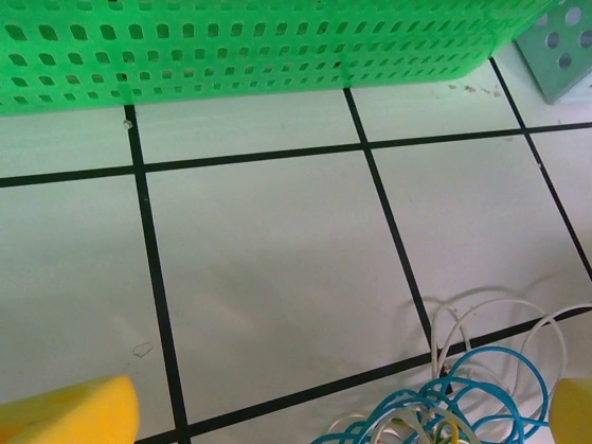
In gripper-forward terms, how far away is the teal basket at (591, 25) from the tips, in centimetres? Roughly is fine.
17 cm.

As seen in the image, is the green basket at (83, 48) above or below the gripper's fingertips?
Above.

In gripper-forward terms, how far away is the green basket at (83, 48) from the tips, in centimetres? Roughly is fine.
7 cm.

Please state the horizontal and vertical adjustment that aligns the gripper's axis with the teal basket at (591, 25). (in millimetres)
Right 125 mm, then up 79 mm.

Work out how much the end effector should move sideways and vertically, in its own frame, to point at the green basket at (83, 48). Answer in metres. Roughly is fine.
Left 0.08 m, then up 0.07 m.

